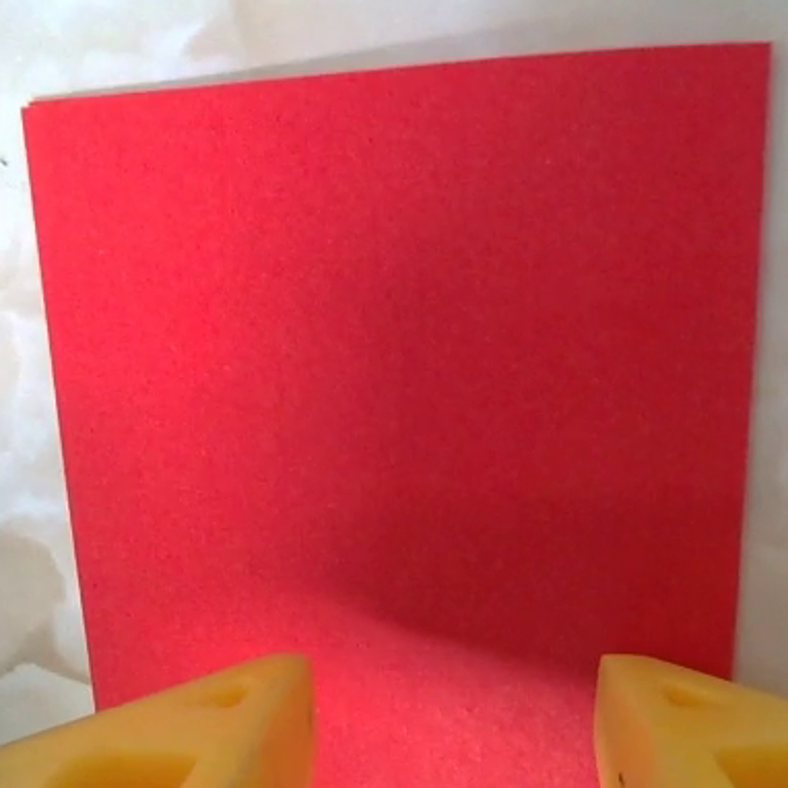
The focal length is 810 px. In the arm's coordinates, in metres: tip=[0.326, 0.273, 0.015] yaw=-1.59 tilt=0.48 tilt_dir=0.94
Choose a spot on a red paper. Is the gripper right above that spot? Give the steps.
Red paper: at (403, 335)
Where the gripper would land: (477, 666)
Gap right in the picture ~ -0.009 m
Gap up in the picture ~ 0.040 m
Picture right, in the arm's axes = (cos(yaw), sin(yaw)) = (cos(-1.59), sin(-1.59)) = (-0.019, -1.000)
Picture up, in the arm's axes = (-sin(yaw), cos(yaw)) = (1.000, -0.019)
Move = gap right * picture right + gap up * picture up = -0.009 * (-0.019, -1.000) + 0.040 * (1.000, -0.019) = (0.040, 0.008) m
Goal = tip + move = (0.326, 0.273) + (0.040, 0.008) = (0.366, 0.281) m
Length of the move = sqrt(0.040**2 + 0.008**2) = 0.041 m
Lined up (within 0.02 m)? 0.041 >= 0.02, so no
